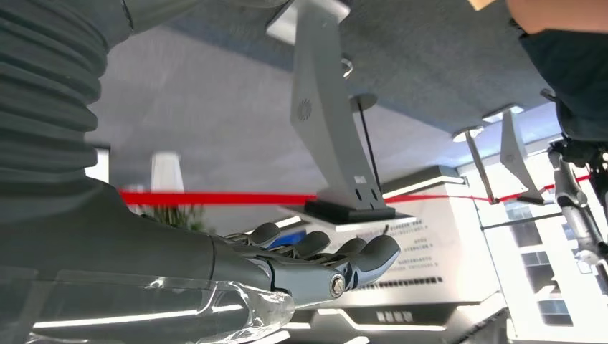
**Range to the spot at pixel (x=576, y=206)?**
approximately 65.4 in

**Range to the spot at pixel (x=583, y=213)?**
approximately 65.2 in

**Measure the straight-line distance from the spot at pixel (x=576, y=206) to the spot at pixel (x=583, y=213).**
approximately 1.8 in

